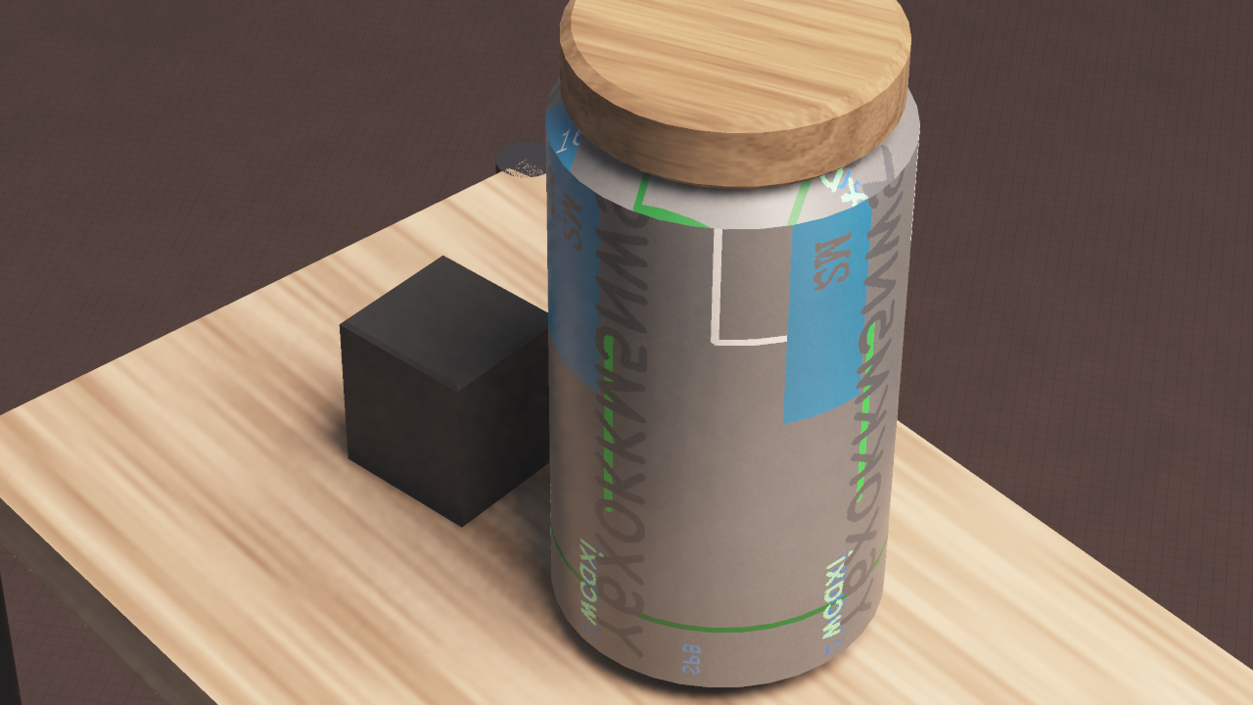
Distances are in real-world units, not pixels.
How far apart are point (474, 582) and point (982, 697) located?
0.10 m

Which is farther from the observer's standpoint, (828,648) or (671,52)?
(828,648)

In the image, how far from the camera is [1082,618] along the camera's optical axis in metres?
0.63

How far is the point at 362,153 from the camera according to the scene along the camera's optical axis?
2.75 meters

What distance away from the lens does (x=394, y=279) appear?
710mm

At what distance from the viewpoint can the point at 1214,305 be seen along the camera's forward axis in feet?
8.49

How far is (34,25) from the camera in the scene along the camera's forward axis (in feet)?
9.51

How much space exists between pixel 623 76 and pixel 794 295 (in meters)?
0.05

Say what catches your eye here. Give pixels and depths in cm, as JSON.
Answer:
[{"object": "block", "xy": [447, 389], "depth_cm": 62.4}]

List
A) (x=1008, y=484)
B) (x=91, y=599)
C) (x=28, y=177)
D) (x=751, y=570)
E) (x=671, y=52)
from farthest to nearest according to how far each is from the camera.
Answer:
(x=28, y=177) → (x=1008, y=484) → (x=91, y=599) → (x=751, y=570) → (x=671, y=52)

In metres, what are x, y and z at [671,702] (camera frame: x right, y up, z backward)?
(0.009, -0.067, -0.608)

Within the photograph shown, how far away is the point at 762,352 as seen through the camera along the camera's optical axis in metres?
0.55

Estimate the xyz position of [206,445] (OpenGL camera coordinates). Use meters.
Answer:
(-0.089, -0.020, -0.666)

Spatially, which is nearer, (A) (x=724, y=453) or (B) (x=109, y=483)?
(A) (x=724, y=453)

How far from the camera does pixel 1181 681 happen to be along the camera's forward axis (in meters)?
0.61

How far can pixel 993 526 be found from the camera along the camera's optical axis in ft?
2.12

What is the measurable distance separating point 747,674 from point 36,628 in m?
1.75

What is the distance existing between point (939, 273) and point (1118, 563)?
36.7cm
